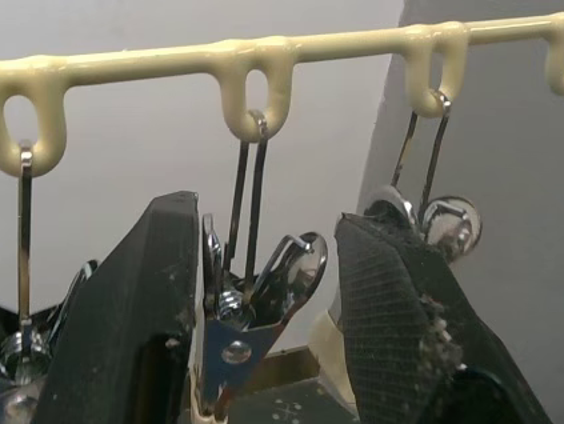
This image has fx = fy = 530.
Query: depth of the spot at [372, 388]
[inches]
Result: 3 in
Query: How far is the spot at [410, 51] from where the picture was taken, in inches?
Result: 7 in
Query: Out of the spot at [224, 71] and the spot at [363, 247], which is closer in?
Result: The spot at [363, 247]
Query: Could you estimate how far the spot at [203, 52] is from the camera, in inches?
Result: 5 in
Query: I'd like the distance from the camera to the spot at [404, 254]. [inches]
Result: 3 in
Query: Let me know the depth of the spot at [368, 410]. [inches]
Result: 3 in
